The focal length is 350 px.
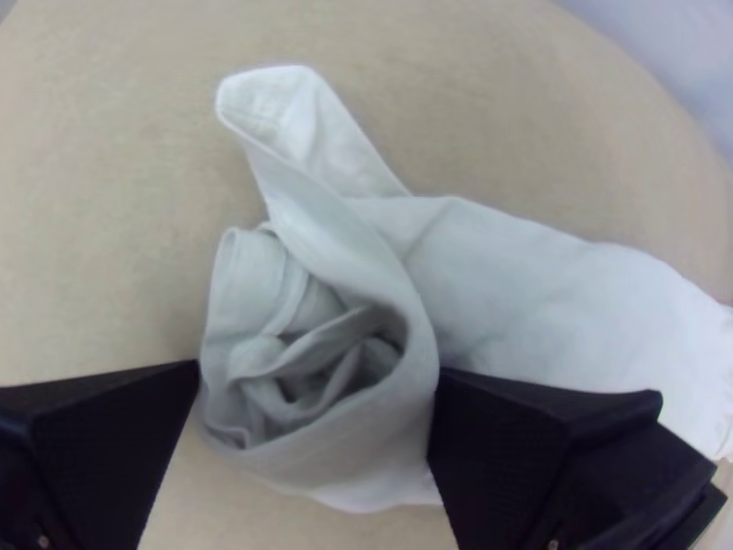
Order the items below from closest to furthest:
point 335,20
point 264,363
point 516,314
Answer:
point 264,363 < point 516,314 < point 335,20

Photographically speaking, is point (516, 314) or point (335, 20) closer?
point (516, 314)

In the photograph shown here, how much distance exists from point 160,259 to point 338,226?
0.216 feet

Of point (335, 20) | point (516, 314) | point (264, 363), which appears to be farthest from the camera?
point (335, 20)

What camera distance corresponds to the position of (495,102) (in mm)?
146

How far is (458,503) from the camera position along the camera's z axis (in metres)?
0.07

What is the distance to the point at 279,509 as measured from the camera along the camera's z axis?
107 millimetres

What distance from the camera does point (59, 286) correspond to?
9.7cm

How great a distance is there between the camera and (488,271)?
0.368ft

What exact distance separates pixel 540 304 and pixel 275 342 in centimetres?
9.1

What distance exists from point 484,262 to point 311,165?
0.06 m

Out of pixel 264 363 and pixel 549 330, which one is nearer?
pixel 264 363

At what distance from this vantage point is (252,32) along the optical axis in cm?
12.5

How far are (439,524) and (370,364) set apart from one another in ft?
0.29

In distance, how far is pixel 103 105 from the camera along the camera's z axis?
0.11 metres

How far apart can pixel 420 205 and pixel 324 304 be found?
45 mm

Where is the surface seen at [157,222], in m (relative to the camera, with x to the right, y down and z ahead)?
(-0.074, -0.020, 0.109)

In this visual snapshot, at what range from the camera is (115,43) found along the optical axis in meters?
0.11

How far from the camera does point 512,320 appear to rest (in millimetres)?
112

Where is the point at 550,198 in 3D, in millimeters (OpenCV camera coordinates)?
(88, -35, 147)

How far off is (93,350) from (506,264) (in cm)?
15.2

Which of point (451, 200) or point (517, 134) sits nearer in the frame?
point (451, 200)

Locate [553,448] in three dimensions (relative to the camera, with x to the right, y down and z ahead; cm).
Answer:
(3.3, 2.8, 4.8)
